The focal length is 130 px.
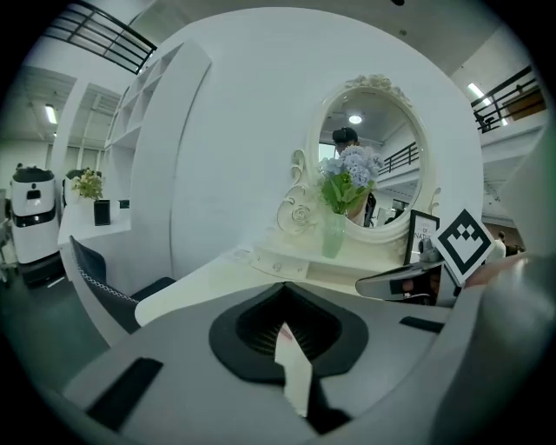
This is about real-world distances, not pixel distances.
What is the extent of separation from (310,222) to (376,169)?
0.269 metres

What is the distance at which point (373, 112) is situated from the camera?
39.5 centimetres

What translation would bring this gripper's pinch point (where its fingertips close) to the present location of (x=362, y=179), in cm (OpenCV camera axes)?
(15.8, -13.6, 12.0)

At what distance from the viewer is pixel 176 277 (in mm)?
714

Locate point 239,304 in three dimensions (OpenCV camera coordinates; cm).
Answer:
(-2.5, 5.2, 7.2)

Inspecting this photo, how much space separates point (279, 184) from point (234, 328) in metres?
0.505

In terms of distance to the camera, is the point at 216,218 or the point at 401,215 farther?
the point at 216,218

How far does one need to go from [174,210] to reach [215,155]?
16.08 inches

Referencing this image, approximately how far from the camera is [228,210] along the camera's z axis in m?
0.576

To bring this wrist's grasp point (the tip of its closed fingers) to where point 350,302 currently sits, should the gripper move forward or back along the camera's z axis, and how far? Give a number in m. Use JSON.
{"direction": "back", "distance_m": 0.041}

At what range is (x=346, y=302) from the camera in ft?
0.226

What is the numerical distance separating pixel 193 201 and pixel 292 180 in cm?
51.6

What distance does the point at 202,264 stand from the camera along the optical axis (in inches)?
25.25

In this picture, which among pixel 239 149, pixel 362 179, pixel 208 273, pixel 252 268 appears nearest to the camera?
pixel 362 179

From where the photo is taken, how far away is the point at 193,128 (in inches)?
22.38

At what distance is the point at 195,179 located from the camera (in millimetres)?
596

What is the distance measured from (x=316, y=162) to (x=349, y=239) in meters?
0.291

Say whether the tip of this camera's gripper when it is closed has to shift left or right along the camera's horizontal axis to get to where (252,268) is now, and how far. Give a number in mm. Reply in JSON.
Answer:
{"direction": "left", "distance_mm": 94}

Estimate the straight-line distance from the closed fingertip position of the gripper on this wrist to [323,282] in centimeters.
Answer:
33.6

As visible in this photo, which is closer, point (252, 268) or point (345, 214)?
point (345, 214)

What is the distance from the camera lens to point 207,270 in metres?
0.338

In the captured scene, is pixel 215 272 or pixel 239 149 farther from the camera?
pixel 239 149

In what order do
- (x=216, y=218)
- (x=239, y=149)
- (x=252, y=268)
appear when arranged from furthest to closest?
1. (x=216, y=218)
2. (x=239, y=149)
3. (x=252, y=268)

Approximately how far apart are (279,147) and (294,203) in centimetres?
24.7

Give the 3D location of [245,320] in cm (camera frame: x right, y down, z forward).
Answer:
(-1.9, 5.5, 6.1)

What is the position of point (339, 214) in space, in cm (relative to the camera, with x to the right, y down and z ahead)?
(16.5, -1.8, 34.3)

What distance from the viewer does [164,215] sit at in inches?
24.09
